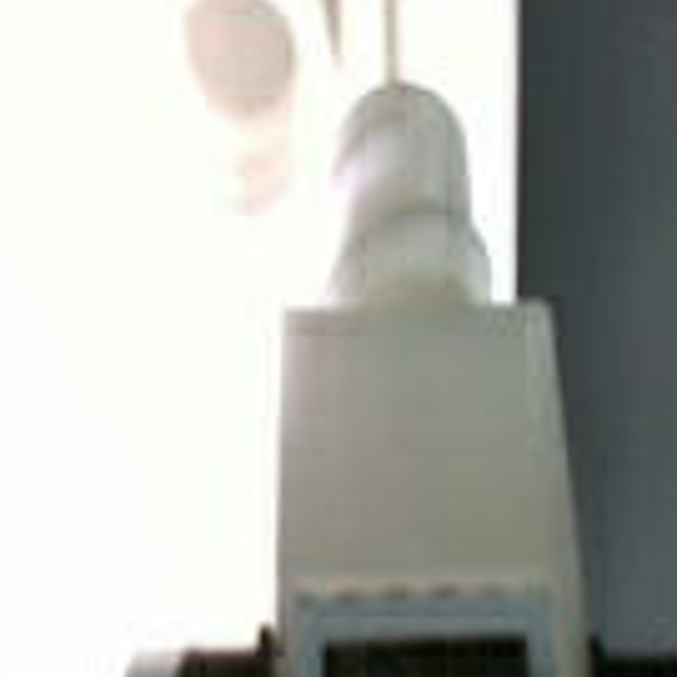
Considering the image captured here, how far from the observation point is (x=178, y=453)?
0.619ft

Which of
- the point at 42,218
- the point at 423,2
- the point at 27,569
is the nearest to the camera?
the point at 423,2

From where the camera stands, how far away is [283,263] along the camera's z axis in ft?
0.577

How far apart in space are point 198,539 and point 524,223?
3.53 inches

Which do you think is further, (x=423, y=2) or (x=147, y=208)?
(x=147, y=208)

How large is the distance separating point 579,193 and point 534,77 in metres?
0.021

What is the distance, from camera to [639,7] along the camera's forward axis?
169mm

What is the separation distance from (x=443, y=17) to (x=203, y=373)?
76 mm

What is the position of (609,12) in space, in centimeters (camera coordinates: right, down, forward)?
(5.9, -4.0, 16.8)

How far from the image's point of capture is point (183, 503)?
0.193m

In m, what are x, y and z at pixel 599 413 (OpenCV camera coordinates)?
(0.067, 0.011, 0.201)

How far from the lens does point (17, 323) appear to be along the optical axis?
0.568ft

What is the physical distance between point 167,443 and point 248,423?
19mm

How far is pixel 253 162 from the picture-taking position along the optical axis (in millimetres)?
168

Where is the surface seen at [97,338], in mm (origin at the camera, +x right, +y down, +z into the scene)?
(-53, 0, 177)

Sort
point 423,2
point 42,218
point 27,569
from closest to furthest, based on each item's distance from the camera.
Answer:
point 423,2
point 42,218
point 27,569

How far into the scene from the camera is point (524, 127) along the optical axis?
0.175 m

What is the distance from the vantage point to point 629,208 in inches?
7.23

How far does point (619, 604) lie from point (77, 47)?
16.4 centimetres

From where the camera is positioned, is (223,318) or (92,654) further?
(92,654)

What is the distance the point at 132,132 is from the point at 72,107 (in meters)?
0.012

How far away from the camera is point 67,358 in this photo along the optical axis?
6.98 inches
